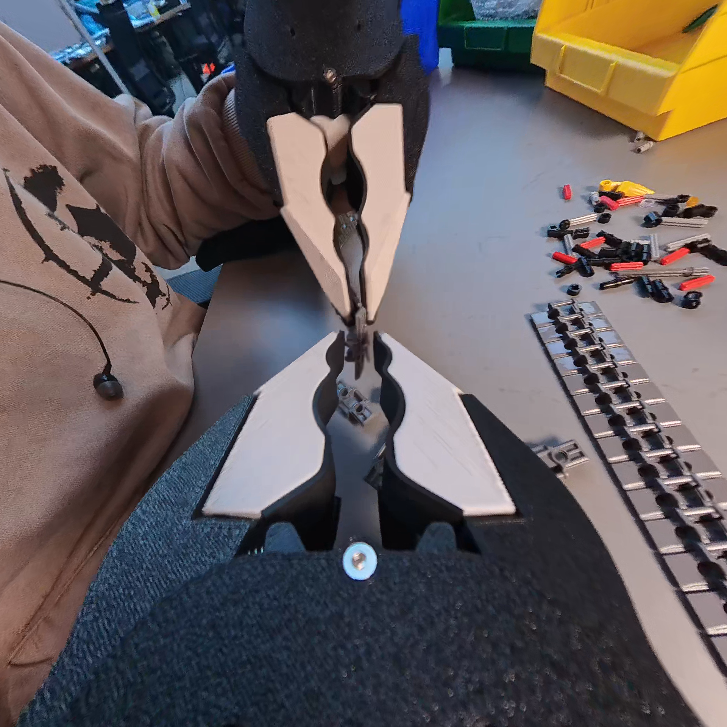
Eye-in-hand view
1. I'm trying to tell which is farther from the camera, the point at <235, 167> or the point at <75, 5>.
the point at <75, 5>
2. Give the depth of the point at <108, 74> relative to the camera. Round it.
233 centimetres
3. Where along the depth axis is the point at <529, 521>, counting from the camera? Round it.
6 centimetres
